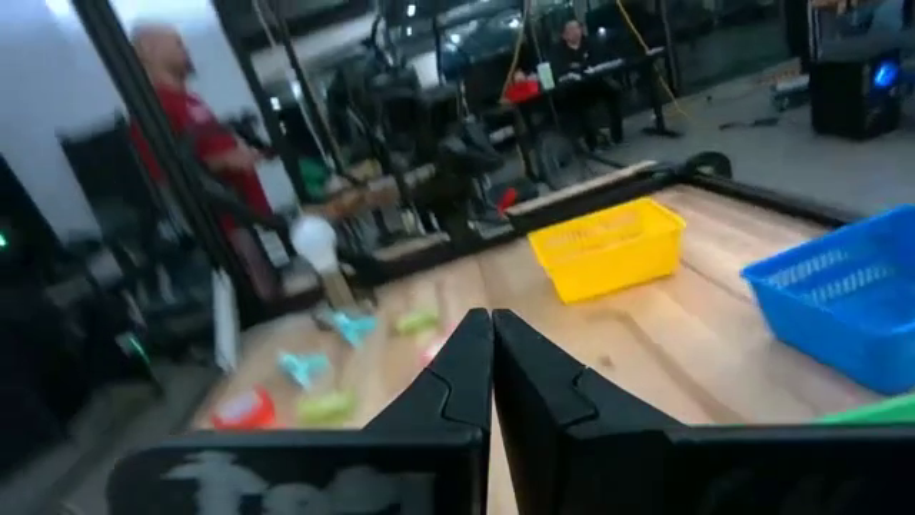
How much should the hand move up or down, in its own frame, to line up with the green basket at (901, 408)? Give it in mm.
87 down
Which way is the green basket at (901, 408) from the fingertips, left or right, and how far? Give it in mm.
197 right
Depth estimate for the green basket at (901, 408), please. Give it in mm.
214
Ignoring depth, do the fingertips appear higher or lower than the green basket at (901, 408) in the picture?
higher
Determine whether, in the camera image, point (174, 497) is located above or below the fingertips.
below
